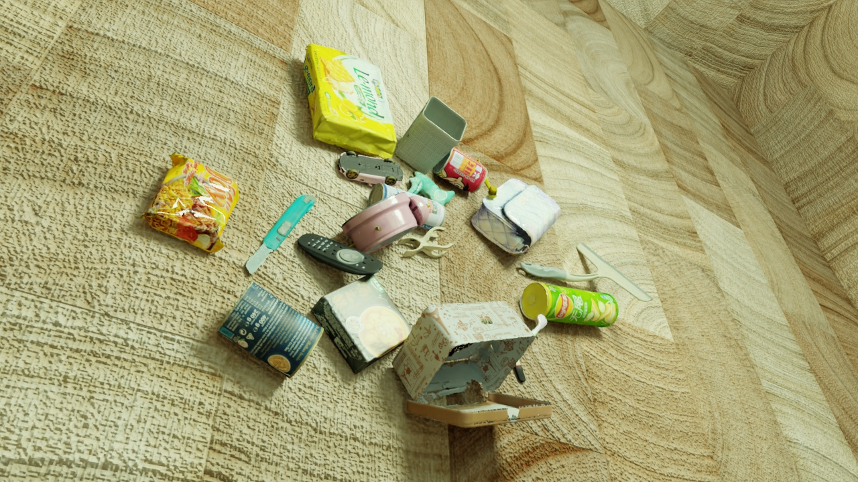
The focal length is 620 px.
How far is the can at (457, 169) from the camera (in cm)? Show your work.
Edges: (443, 158), (483, 183)
Actual span: about 9.6 cm
Span in the image = sqrt((483 - 443)^2 + (183 - 158)^2) = 47 px
Distance = focal length * actual span / span in the image = 620 * 9.6 / 47 = 126.6 cm
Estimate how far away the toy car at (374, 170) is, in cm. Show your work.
Edges: (337, 163), (403, 177)
Actual span: about 12.1 cm
Span in the image = sqrt((403 - 337)^2 + (177 - 163)^2) = 67 px
Distance = focal length * actual span / span in the image = 620 * 12.1 / 67 = 112.0 cm
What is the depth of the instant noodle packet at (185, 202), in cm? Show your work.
Edges: (145, 211), (223, 247)
Actual span: about 11.6 cm
Span in the image = sqrt((223 - 145)^2 + (247 - 211)^2) = 86 px
Distance = focal length * actual span / span in the image = 620 * 11.6 / 86 = 83.6 cm
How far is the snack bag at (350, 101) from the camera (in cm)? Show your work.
Edges: (308, 45), (390, 158)
Actual span: about 26.2 cm
Span in the image = sqrt((390 - 308)^2 + (158 - 45)^2) = 140 px
Distance = focal length * actual span / span in the image = 620 * 26.2 / 140 = 116.0 cm
